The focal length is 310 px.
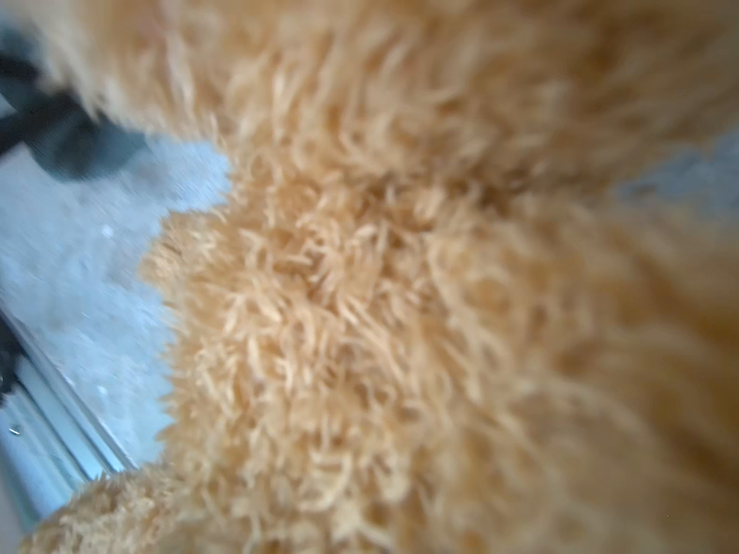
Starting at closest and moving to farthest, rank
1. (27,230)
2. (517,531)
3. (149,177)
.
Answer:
(517,531) → (149,177) → (27,230)

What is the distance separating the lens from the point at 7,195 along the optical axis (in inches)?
10.26

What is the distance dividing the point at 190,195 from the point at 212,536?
0.17m

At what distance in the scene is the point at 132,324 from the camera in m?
0.20

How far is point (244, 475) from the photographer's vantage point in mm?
68

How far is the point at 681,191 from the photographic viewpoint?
4.04 inches

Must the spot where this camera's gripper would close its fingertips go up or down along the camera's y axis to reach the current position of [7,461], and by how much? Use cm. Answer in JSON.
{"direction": "down", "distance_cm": 11.2}

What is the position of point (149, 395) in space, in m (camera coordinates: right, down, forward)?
(-0.150, 0.075, 0.196)

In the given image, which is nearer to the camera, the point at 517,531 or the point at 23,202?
the point at 517,531

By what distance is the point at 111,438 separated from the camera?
0.695ft

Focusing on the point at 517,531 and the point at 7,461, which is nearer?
the point at 517,531

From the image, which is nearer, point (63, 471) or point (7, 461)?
point (63, 471)

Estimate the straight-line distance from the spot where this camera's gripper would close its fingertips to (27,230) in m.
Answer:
0.34

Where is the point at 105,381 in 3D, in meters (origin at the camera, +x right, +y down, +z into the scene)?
(-0.199, 0.073, 0.214)

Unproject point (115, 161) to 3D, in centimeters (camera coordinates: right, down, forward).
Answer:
(-17.5, -7.4, 20.4)

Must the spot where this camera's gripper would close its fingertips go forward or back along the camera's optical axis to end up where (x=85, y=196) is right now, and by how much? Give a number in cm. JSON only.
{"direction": "forward", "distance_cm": 12.8}

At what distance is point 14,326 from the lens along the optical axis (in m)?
0.26

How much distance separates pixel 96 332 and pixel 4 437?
0.19 meters

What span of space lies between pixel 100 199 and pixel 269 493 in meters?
0.24

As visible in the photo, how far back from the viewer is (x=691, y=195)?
0.10 metres

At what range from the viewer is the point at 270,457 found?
2.61 inches

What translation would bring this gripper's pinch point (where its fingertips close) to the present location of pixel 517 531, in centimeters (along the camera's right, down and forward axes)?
(3.3, -1.9, -4.1)

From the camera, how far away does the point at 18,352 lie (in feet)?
0.83

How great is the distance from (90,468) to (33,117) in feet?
0.77

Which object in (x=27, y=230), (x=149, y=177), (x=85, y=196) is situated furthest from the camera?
(x=27, y=230)

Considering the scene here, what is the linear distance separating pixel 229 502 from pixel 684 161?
0.15 m

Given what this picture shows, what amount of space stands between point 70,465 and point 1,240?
20.8 centimetres
